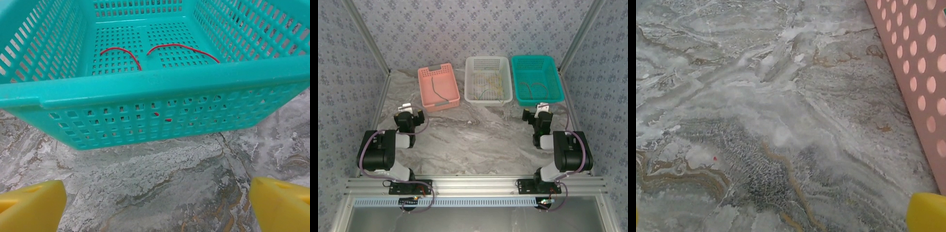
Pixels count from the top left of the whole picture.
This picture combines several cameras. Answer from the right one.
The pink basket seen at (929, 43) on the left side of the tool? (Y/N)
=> N
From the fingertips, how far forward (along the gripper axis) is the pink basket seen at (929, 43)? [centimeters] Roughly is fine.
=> 7
